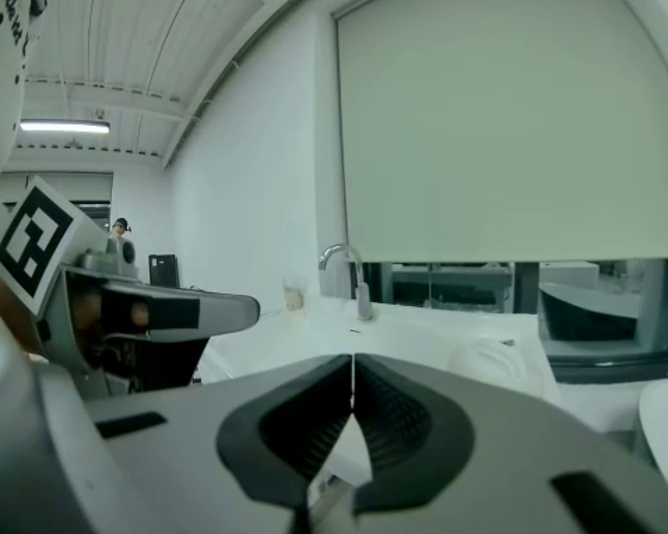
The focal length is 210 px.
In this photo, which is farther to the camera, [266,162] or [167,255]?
[167,255]

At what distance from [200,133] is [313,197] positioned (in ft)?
6.603

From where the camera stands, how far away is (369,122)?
0.838m

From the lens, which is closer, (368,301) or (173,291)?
(173,291)

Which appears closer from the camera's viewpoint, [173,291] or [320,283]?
[173,291]

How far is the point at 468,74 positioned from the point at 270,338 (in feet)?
4.057

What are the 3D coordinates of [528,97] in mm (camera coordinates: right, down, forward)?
(676, -587, 414)

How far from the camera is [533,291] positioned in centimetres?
56.2

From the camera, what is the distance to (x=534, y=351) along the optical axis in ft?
1.118

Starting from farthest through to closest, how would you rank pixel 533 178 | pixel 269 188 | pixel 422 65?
pixel 269 188 > pixel 422 65 > pixel 533 178

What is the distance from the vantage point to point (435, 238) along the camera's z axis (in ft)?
2.438

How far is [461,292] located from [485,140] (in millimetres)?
930

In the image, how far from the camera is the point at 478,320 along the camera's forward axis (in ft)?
1.661

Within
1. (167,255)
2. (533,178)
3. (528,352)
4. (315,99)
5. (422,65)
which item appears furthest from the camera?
(167,255)

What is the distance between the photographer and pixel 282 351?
2.058 ft

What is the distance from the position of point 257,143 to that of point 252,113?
280 mm

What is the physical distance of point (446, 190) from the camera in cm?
68.5

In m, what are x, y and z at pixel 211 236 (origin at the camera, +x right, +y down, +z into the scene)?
(-1.036, -0.237, 1.657)

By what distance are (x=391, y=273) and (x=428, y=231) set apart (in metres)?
0.729

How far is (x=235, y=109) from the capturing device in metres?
1.311

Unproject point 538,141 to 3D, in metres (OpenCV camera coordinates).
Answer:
(0.682, -0.409, 0.440)

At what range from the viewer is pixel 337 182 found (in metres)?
0.961

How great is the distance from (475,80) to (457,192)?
0.470m
